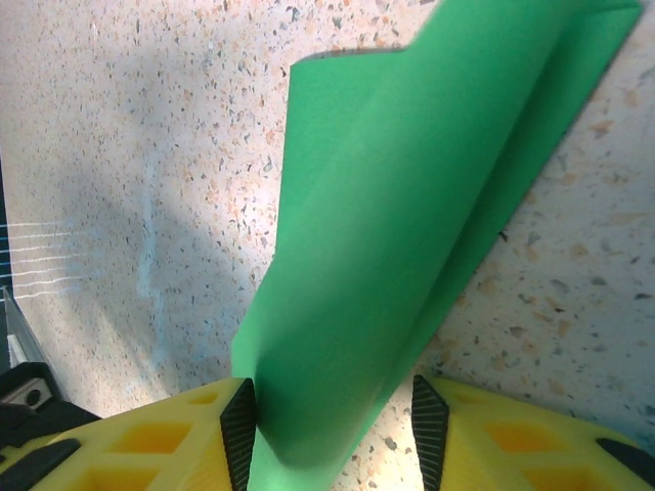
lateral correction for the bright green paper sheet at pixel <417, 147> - Right
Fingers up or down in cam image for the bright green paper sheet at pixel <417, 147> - Up
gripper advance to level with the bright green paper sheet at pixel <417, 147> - 7 mm
